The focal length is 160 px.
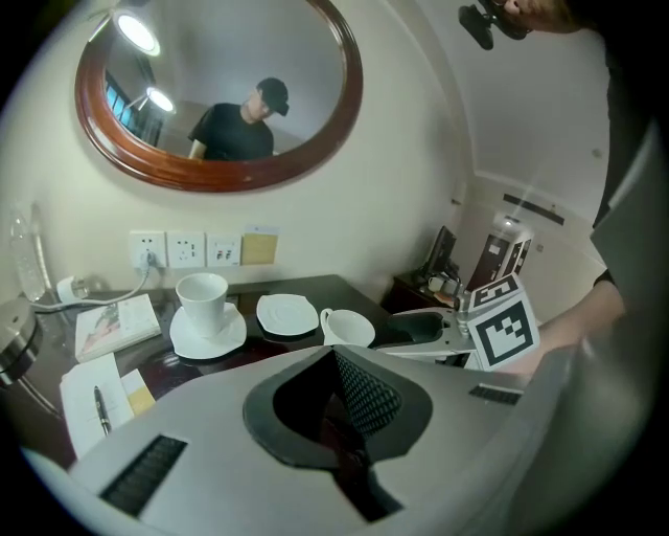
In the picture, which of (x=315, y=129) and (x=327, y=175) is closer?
(x=315, y=129)

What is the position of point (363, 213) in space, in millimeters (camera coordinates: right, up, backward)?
(141, 229, -663)

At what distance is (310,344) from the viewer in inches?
11.96

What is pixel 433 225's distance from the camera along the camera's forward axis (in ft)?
4.723

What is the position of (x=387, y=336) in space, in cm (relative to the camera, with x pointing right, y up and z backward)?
(14.8, -18.8, -38.3)

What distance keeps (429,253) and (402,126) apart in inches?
58.87

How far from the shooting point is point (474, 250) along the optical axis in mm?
2439

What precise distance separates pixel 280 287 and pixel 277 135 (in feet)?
1.406

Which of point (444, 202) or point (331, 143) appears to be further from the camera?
point (444, 202)

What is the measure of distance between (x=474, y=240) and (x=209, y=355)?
370.2cm

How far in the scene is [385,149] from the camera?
23.01 inches

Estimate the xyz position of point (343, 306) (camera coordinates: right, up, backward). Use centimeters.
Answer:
(3.8, -12.4, -47.1)

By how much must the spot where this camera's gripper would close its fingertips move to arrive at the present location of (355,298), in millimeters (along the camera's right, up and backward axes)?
(78, -63, -426)

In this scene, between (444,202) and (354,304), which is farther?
(444,202)

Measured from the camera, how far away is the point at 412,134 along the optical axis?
65.8 cm

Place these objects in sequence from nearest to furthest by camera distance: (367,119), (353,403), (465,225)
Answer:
(353,403), (367,119), (465,225)

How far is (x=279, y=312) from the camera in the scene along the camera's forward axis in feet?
1.173

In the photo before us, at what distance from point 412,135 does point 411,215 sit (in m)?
0.500

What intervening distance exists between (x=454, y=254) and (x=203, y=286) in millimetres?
3568

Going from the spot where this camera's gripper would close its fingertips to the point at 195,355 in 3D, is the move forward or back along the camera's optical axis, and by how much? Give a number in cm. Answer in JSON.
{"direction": "forward", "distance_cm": 7.6}

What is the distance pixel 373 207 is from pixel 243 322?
67.4cm

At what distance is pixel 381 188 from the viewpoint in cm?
67.4

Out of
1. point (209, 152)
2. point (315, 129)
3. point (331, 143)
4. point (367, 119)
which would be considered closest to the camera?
point (209, 152)

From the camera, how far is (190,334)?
21.5cm

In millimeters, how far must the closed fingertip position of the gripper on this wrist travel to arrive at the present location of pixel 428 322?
178

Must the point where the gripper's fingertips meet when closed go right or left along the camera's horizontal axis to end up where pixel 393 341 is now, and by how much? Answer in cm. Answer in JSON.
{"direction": "right", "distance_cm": 15.3}

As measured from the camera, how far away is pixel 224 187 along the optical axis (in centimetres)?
29.6
